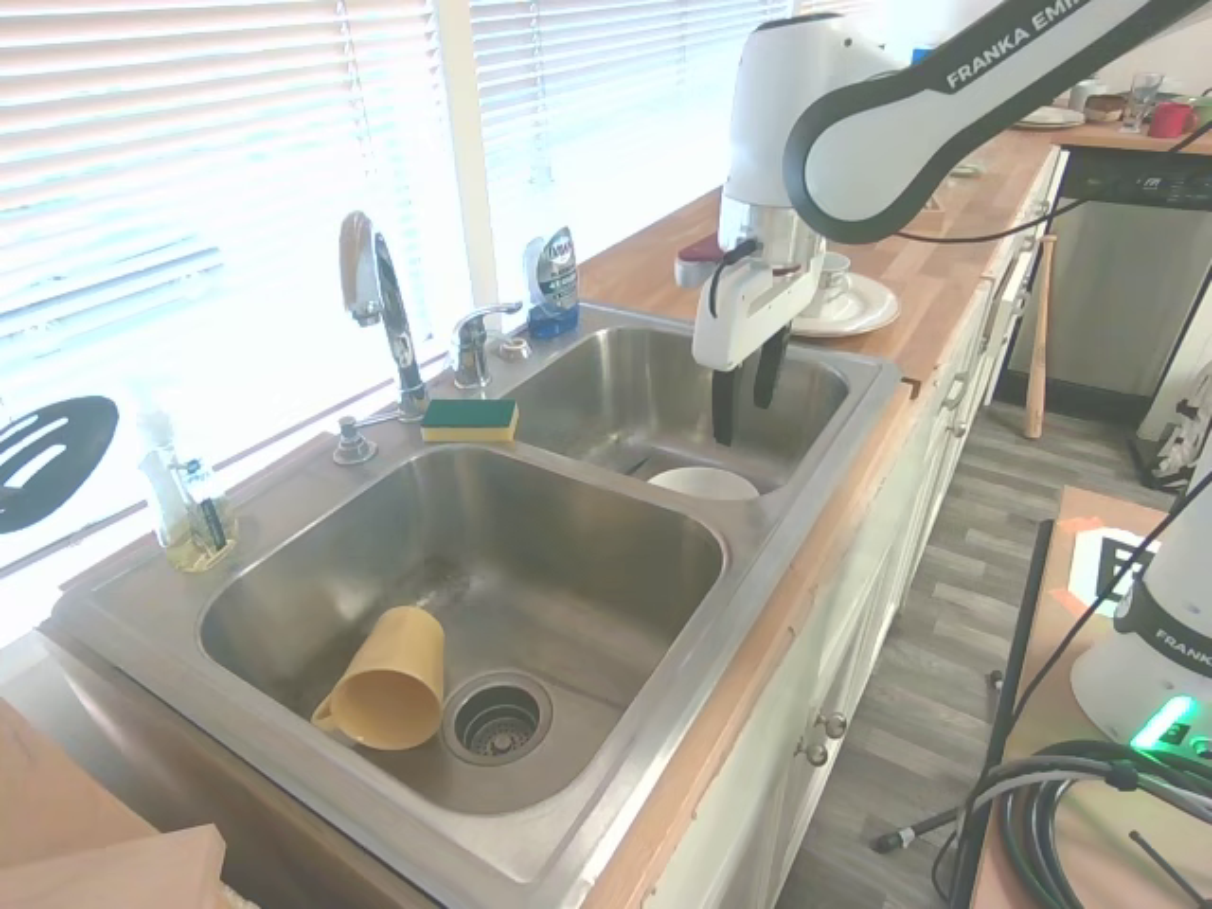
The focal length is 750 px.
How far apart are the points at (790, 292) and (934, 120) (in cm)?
24.8
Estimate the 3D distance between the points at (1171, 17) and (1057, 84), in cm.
5.7
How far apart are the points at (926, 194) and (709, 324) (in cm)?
19.0
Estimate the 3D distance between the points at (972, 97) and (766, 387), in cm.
35.9
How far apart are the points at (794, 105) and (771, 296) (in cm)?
16.0
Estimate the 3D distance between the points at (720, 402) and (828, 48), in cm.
29.4
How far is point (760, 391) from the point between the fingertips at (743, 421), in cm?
4.4
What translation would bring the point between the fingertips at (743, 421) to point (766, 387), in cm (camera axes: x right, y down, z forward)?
2.6, -3.6, 1.5
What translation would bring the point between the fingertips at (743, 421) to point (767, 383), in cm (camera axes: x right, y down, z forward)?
2.7, -3.9, 1.1
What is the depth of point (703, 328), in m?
0.61
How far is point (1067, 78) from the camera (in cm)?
42.4
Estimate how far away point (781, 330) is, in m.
0.73
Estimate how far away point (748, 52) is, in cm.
56.7
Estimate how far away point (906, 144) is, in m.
0.46
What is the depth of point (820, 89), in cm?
55.5
